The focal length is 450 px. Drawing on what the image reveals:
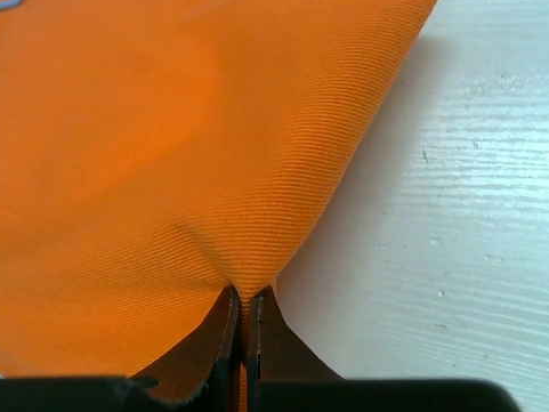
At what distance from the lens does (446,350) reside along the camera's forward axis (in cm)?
17.8

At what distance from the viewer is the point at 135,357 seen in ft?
0.53

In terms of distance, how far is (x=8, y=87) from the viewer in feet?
0.82

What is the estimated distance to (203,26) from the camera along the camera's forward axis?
202 mm

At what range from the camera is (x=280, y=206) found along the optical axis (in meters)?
0.14

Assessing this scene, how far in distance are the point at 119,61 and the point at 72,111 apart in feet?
0.11

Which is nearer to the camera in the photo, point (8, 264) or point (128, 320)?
point (128, 320)

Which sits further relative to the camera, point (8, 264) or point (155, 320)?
point (8, 264)

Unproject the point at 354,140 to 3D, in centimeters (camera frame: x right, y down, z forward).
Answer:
(2.7, -2.2, 15.5)

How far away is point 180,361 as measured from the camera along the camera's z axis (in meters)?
0.08

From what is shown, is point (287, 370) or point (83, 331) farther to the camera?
point (83, 331)

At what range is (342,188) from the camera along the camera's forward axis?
207 millimetres

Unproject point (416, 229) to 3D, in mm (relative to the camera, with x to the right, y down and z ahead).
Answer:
(60, 10, 192)

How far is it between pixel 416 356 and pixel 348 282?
4.1 cm

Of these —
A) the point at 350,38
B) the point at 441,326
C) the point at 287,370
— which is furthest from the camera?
the point at 441,326

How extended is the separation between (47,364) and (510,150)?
0.686ft

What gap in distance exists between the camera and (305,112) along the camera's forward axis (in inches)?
5.88

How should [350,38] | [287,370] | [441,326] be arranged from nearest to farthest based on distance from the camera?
[287,370] < [350,38] < [441,326]

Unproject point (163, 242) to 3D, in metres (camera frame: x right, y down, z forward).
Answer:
(-0.038, 0.013, 0.154)

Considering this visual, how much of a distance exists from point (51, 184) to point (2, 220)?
36 millimetres

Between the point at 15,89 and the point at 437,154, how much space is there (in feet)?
0.73

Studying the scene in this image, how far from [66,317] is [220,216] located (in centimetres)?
8.7

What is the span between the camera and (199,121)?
0.19m
